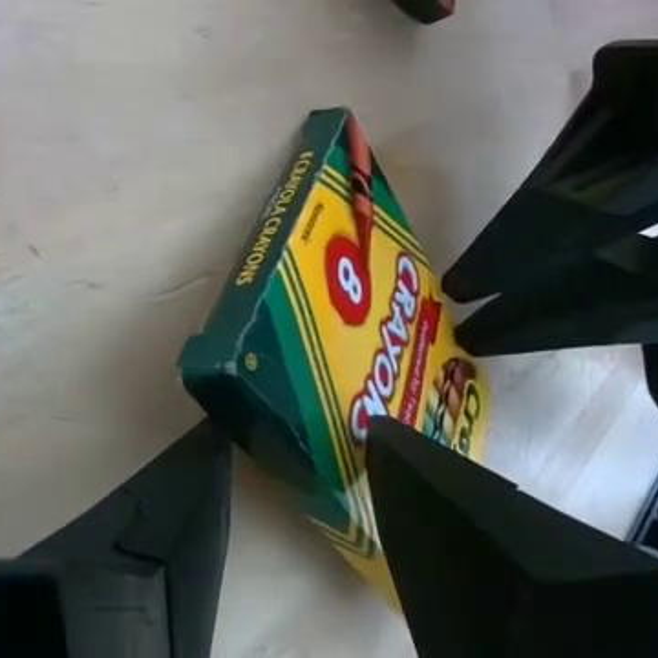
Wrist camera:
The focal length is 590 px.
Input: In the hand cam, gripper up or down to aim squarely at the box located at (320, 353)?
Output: Up
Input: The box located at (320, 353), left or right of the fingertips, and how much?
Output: 0.1 inches to the right
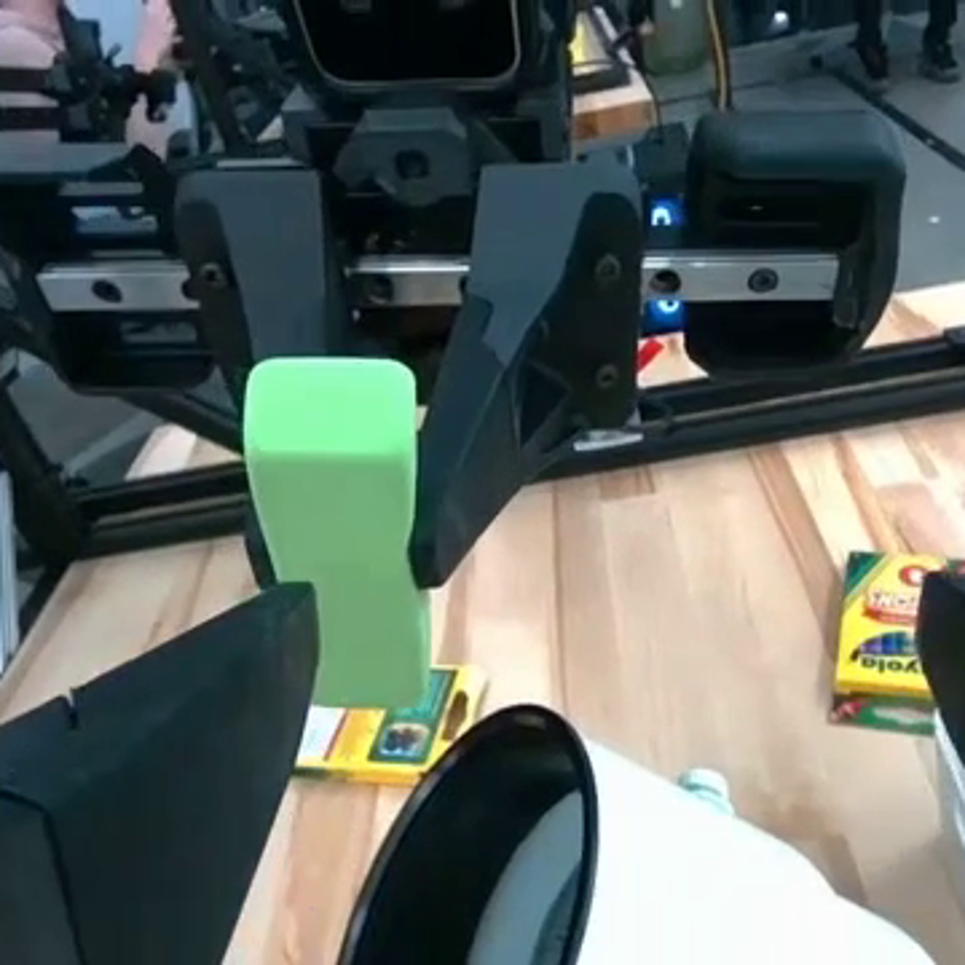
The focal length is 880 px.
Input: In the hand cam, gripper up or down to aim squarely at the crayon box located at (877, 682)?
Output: Down
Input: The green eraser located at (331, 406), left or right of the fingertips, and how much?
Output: 1.5 inches to the left
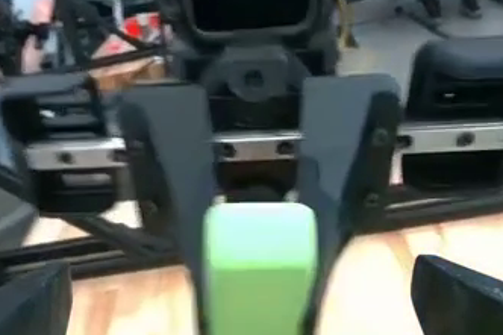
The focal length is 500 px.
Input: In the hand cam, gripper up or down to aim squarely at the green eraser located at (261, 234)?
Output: Up
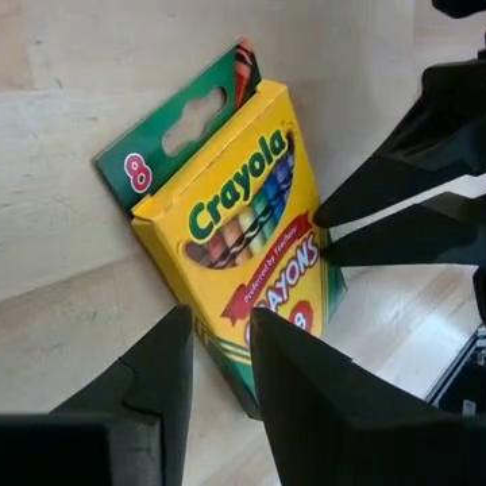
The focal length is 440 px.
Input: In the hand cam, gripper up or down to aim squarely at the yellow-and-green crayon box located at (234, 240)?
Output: Up
